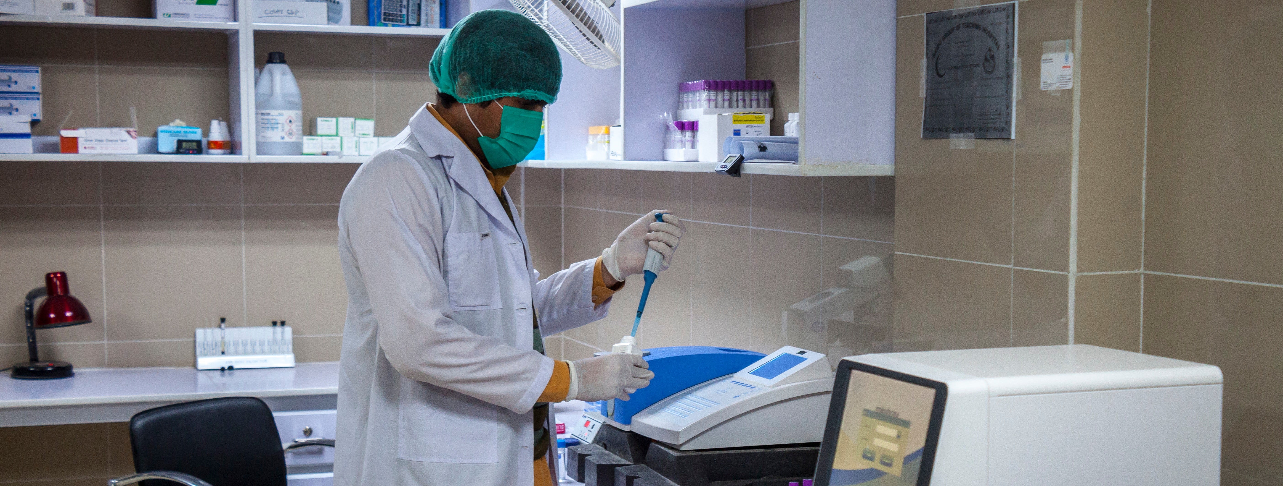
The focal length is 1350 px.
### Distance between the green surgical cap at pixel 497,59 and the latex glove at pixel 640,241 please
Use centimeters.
Just about 45 cm.

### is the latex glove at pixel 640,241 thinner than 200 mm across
Yes

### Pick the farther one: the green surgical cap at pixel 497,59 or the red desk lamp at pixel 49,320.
It's the red desk lamp.

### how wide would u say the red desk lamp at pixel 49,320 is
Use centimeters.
16 cm, roughly.

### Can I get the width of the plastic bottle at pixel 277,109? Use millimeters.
Around 121 mm, I'd say.

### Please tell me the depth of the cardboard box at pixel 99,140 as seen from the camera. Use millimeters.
It's about 3358 mm away.

